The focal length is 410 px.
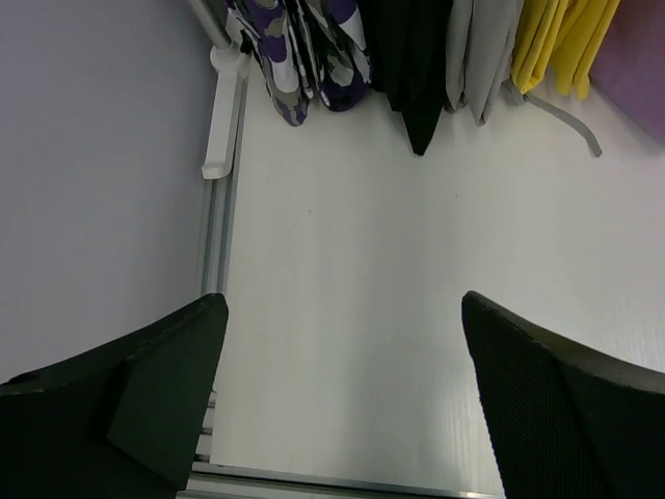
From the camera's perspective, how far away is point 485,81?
35.4cm

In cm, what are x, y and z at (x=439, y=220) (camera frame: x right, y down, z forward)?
(11.2, -3.2, 45.0)

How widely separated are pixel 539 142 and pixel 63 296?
494 millimetres

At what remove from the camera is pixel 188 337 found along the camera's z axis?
11.6cm

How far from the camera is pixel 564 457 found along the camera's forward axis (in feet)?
0.259

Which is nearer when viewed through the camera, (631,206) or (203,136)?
(631,206)

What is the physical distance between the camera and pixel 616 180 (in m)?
0.418

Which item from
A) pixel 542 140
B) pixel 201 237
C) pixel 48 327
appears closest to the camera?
pixel 48 327

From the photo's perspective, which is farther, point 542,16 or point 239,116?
point 239,116

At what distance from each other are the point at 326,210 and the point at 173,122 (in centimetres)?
21.9

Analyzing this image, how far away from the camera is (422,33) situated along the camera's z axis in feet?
1.066

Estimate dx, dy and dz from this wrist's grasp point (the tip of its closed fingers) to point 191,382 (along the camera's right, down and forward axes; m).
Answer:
(-0.044, 0.019, -0.031)

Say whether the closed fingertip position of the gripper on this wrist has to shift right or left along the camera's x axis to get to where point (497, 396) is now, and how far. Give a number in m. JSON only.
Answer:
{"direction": "right", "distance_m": 0.044}

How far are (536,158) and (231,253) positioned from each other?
368 mm

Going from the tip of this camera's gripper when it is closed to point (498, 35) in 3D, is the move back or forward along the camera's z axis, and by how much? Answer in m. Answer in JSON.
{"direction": "forward", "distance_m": 0.157}

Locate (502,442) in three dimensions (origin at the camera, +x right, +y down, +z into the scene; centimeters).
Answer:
(4.5, 5.3, 11.1)

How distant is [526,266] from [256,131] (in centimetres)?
36.7

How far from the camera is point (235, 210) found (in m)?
0.513

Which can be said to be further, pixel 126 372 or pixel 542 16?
pixel 542 16

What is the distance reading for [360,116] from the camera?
0.502m

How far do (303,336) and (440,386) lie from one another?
0.504 feet

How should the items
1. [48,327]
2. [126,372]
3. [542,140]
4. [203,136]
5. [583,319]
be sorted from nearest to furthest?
[126,372] → [48,327] → [583,319] → [542,140] → [203,136]

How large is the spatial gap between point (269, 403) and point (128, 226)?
24.2cm

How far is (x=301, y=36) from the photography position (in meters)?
0.411

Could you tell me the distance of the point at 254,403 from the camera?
448 mm

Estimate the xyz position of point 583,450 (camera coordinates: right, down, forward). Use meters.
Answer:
(0.045, 0.036, 0.073)

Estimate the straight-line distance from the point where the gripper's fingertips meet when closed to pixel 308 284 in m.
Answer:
0.320
